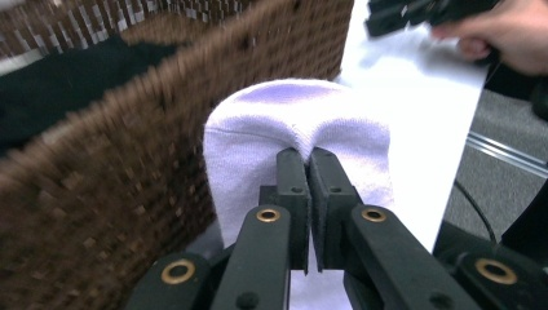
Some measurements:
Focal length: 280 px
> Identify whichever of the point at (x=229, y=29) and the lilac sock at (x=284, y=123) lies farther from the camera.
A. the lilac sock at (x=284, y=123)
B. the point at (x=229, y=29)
B
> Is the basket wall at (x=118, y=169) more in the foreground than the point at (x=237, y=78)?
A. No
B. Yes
B
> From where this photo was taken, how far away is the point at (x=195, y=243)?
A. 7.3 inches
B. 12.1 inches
A
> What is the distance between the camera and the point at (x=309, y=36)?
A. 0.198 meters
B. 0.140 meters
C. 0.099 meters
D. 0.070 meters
A
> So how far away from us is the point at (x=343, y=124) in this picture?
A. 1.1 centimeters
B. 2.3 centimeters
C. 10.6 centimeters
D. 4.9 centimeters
C
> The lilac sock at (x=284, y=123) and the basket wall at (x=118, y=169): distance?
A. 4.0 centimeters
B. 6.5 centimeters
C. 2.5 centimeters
B
